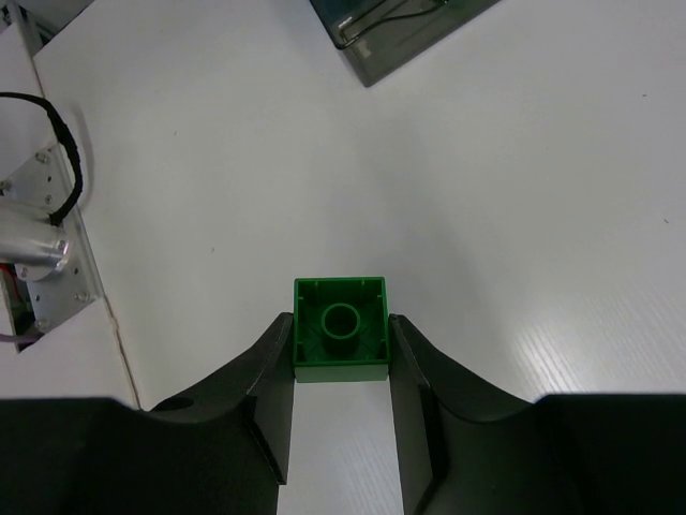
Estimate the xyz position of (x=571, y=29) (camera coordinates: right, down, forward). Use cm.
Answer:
(16.7, -17.6, 31.5)

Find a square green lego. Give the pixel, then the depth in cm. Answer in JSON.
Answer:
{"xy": [341, 335], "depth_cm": 14.8}

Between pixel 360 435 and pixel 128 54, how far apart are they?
473 millimetres

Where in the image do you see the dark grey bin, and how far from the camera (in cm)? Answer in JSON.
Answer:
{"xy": [397, 38], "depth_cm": 32.1}

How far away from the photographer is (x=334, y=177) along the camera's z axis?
1.190 ft

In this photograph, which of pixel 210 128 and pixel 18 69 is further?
pixel 18 69

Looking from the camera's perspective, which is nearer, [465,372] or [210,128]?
[465,372]

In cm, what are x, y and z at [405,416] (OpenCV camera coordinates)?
(1.4, 3.9, 10.5)

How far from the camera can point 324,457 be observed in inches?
13.05

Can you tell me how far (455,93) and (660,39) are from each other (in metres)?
0.143

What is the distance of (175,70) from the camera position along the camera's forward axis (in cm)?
44.3

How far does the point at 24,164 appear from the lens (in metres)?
0.485

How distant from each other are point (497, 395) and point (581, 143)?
0.941ft

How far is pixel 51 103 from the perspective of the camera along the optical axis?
0.504 m

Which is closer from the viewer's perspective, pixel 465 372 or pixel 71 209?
pixel 465 372

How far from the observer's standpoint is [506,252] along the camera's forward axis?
30.8 centimetres

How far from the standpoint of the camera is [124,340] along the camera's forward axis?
1.358 ft

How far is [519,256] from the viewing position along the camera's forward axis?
0.305 meters

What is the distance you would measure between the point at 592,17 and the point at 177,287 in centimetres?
41.3
